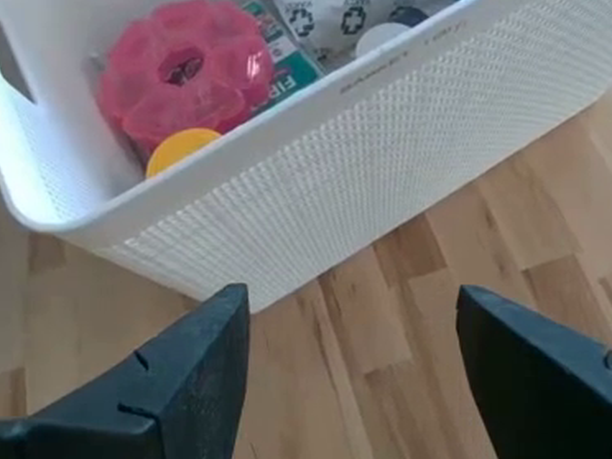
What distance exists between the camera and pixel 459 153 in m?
0.315

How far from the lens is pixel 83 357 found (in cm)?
38.1

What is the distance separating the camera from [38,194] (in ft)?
0.662

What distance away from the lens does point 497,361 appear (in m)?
0.088

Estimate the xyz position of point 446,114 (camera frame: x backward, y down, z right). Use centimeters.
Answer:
(-25.3, -5.5, 6.7)

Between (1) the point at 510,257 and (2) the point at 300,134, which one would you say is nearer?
(2) the point at 300,134

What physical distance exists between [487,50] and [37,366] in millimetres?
359

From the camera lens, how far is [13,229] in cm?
43.2

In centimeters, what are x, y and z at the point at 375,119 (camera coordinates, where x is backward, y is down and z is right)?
(-21.9, -4.6, 2.9)

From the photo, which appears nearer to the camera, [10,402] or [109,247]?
[109,247]

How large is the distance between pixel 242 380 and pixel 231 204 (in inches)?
4.74

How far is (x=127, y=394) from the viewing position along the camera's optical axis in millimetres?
64

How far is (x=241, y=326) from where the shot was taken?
9.5 cm

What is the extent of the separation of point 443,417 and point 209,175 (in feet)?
0.757

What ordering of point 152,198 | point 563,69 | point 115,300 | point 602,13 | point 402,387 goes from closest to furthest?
point 152,198, point 602,13, point 563,69, point 402,387, point 115,300

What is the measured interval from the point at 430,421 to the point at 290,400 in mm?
89

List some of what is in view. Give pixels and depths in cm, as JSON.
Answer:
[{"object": "red disc", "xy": [178, 64], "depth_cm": 38.5}, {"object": "white lattice bin", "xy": [435, 97], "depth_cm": 23.2}]

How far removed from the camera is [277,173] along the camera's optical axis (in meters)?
0.210
